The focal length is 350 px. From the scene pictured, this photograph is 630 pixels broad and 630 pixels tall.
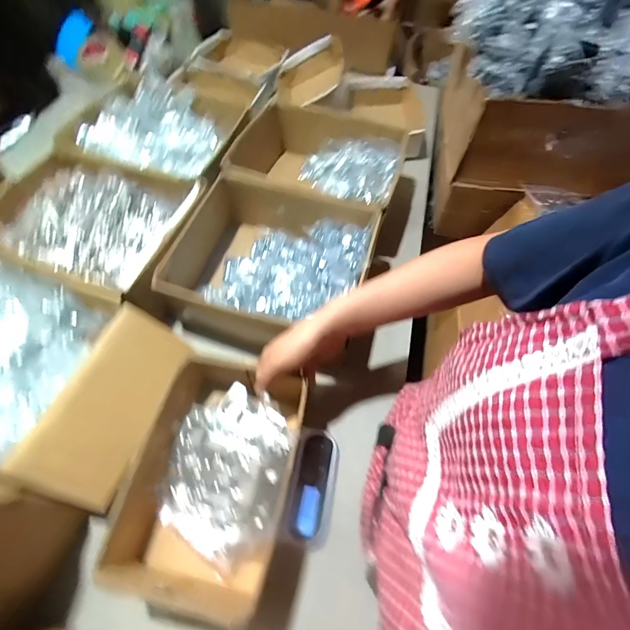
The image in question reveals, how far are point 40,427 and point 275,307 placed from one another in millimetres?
321

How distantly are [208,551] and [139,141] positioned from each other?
29.76 inches

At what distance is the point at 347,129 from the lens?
2.559 ft

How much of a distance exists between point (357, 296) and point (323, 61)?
31.92 inches

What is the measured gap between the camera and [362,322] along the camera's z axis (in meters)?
0.42

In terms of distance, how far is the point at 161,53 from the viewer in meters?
0.95

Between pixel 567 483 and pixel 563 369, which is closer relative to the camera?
pixel 567 483

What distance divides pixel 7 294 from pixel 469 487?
2.094ft

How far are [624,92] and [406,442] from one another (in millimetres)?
639

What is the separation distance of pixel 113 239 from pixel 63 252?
8.0 centimetres

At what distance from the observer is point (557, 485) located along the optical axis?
171 millimetres

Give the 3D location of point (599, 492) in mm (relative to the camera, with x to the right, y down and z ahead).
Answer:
(127, 79, 154)

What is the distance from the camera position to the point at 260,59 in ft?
3.47

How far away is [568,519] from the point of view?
16.2 centimetres

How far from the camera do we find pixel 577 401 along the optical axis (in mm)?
177

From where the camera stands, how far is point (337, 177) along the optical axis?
0.72 metres

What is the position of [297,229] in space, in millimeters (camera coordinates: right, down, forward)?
(-35, -174, 707)

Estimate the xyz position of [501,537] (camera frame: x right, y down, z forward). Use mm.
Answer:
(106, 127, 198)

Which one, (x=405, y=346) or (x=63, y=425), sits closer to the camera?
(x=63, y=425)

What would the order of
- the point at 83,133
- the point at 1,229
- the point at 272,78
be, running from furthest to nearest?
the point at 272,78, the point at 83,133, the point at 1,229

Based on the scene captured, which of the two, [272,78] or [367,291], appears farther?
[272,78]

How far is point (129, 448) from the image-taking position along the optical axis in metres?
0.45

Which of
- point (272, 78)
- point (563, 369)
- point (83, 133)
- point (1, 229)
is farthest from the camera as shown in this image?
point (272, 78)
